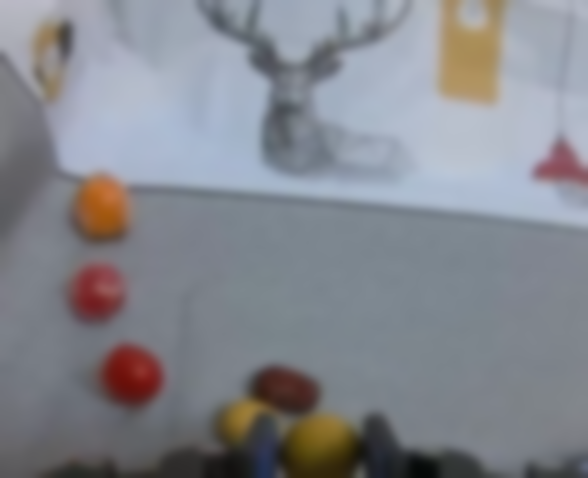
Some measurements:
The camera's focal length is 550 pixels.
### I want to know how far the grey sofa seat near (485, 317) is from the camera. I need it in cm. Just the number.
33.8

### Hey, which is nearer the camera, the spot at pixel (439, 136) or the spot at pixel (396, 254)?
spot at pixel (396, 254)

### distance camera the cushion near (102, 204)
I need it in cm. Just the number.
32.4

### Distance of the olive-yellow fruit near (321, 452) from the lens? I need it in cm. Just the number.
13.6

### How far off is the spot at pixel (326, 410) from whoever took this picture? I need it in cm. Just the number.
27.7

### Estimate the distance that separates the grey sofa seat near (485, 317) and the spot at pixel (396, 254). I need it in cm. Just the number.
7.5

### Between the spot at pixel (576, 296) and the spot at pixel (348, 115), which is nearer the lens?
spot at pixel (576, 296)

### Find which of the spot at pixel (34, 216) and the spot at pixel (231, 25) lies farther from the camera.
spot at pixel (231, 25)

